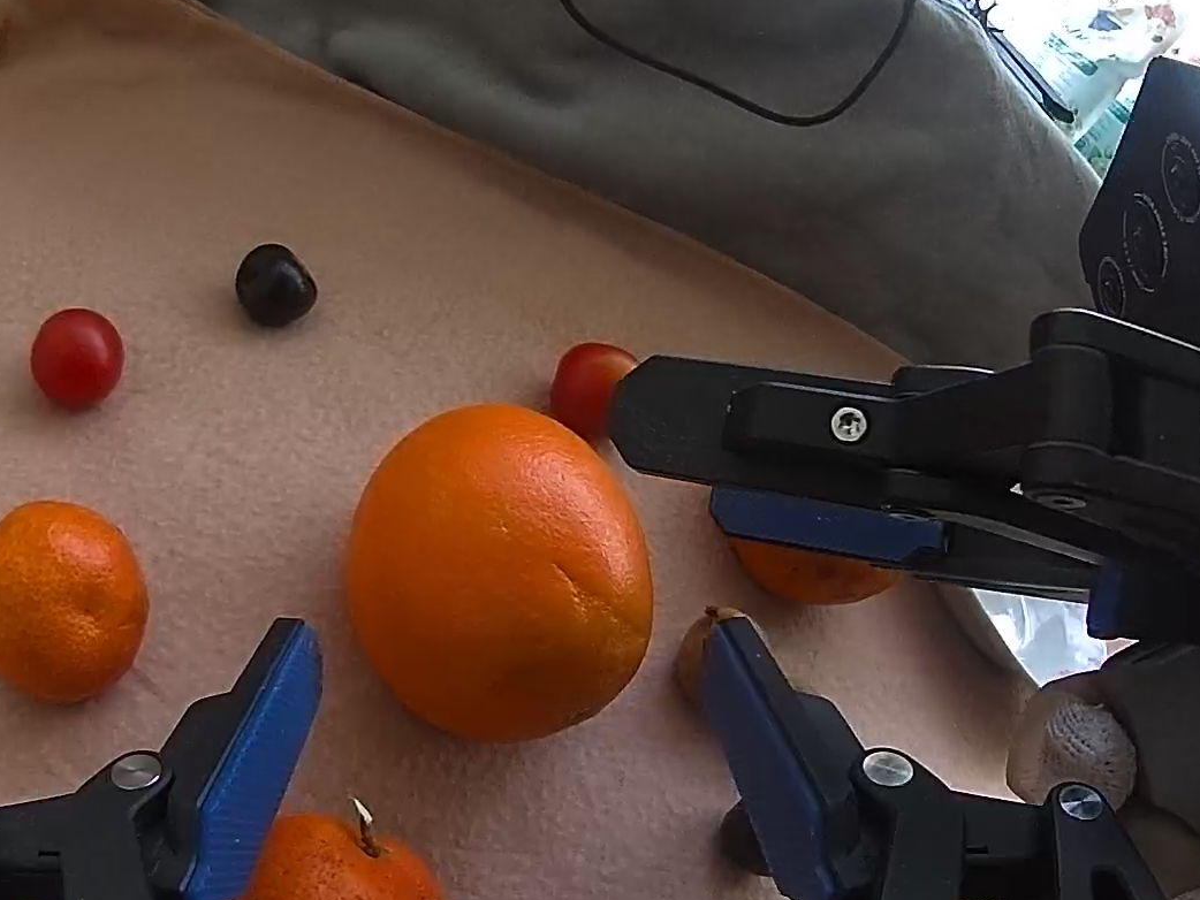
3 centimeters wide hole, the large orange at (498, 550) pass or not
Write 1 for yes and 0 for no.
0
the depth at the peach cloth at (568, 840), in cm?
14.3 centimeters
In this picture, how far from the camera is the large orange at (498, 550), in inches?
4.7 inches
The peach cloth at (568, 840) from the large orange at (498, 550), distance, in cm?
7.8 centimeters
